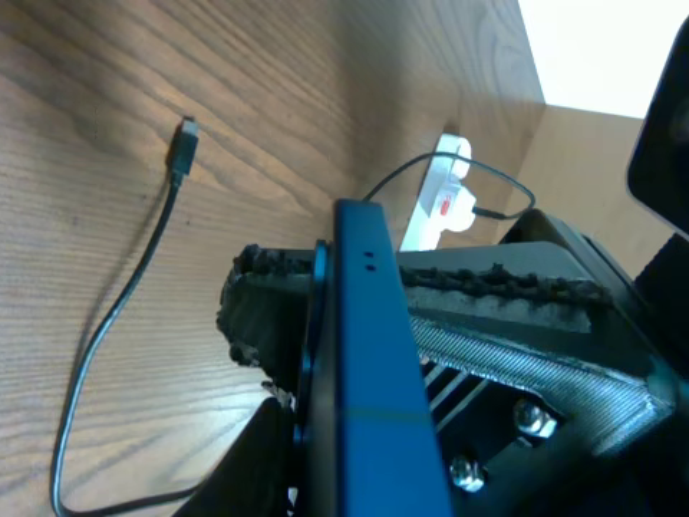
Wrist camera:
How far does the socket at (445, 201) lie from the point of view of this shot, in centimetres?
52.6 cm
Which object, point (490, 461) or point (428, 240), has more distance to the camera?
Point (428, 240)
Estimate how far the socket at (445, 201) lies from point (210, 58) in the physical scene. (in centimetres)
33.3 cm
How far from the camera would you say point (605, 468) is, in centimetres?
9.4 cm
